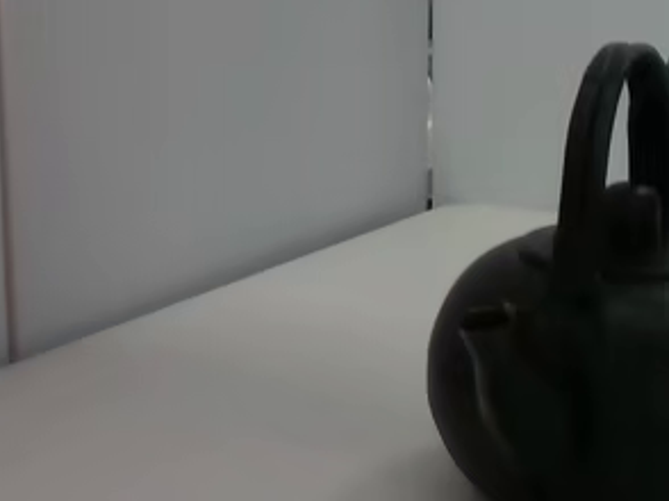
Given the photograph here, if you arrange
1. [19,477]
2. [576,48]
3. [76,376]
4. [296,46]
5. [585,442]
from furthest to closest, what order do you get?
1. [576,48]
2. [296,46]
3. [76,376]
4. [19,477]
5. [585,442]

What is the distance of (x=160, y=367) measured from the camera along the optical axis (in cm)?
63.0

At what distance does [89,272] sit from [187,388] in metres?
0.108

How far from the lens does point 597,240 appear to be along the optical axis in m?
0.421

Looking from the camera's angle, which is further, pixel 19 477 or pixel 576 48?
pixel 576 48

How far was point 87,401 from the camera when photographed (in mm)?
587

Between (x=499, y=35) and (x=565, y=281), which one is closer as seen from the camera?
(x=565, y=281)

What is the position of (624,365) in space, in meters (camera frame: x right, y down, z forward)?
(0.087, 0.034, 0.413)

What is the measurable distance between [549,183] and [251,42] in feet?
0.871

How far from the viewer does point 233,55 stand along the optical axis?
75.3cm

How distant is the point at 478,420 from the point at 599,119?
0.333 feet

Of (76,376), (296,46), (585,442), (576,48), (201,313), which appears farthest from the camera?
(576,48)

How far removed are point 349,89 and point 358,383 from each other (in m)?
0.301

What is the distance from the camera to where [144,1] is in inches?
26.93

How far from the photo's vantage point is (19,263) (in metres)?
0.638

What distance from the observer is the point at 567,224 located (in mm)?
422

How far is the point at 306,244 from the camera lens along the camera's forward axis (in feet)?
2.759

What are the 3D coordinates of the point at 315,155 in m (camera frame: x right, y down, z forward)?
(-0.012, -0.057, 0.836)

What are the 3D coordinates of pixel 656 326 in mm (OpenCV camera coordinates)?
(97, 23, 417)

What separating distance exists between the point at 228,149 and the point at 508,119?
0.253 meters

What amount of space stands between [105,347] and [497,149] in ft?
1.238

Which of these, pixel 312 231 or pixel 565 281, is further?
pixel 312 231

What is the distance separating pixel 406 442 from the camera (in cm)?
53.7
